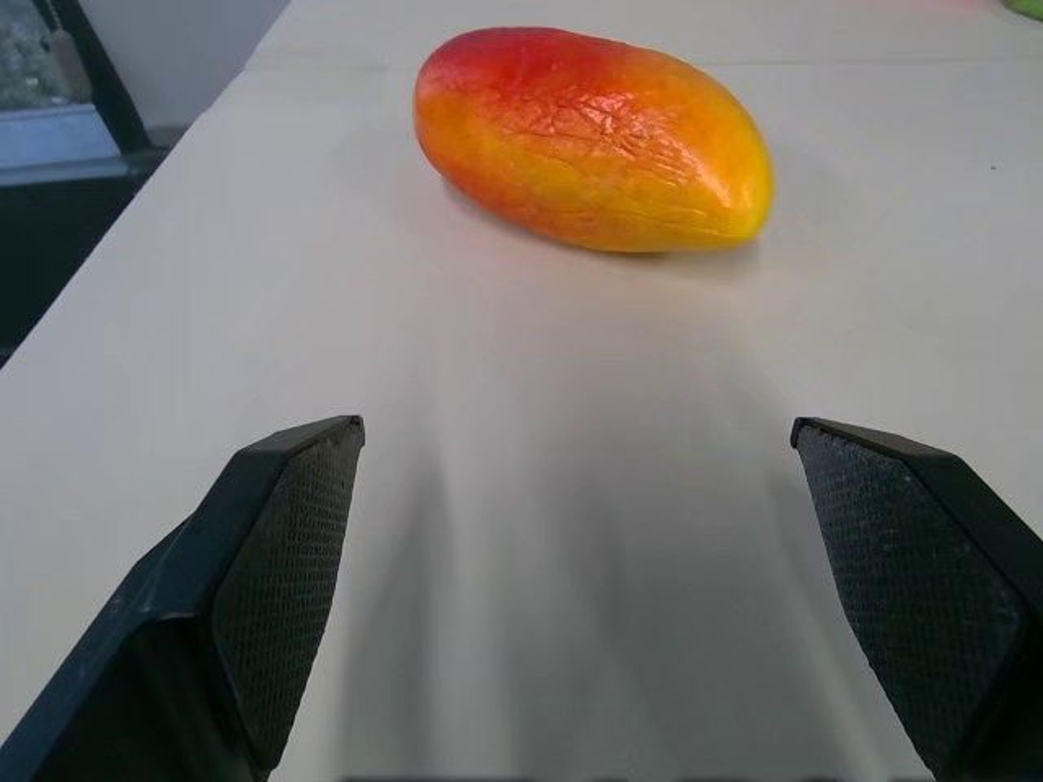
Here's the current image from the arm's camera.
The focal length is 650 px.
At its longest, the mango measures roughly 10.1 cm.
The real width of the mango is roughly 5.3 cm.
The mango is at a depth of 15.9 cm.
